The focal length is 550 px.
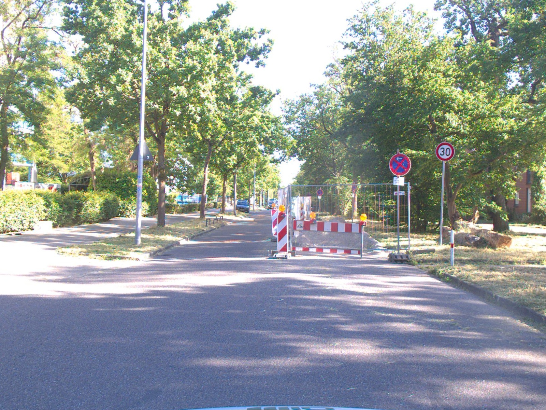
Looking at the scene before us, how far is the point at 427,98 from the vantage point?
72.3 ft

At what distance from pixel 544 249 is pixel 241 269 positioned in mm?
9839

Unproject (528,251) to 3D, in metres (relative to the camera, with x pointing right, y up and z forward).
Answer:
(7.73, -1.33, 16.89)

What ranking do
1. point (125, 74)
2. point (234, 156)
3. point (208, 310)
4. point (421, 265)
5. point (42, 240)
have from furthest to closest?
point (234, 156), point (125, 74), point (42, 240), point (421, 265), point (208, 310)

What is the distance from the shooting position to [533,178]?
146ft

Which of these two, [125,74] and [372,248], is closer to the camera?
[372,248]

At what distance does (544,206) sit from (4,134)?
35415 mm

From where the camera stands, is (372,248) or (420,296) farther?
(372,248)

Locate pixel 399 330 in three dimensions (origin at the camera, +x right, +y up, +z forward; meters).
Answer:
(1.54, -1.46, 6.78)

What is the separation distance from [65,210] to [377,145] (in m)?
15.2

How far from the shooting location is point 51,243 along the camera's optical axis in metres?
17.8

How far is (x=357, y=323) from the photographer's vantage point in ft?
23.2

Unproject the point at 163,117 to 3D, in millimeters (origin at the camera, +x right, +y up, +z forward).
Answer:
(-4893, 3750, 24557)

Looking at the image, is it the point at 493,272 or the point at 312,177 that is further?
the point at 312,177

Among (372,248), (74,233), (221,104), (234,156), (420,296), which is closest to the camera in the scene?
(420,296)

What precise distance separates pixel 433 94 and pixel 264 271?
15.0 metres

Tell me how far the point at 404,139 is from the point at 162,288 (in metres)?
19.6

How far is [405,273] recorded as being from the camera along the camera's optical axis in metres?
12.7

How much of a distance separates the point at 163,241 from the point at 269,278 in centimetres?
922

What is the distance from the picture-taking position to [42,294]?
9.45 metres

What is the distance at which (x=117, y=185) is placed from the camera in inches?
1514

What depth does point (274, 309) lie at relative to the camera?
25.8ft

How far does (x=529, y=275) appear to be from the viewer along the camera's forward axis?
1121cm
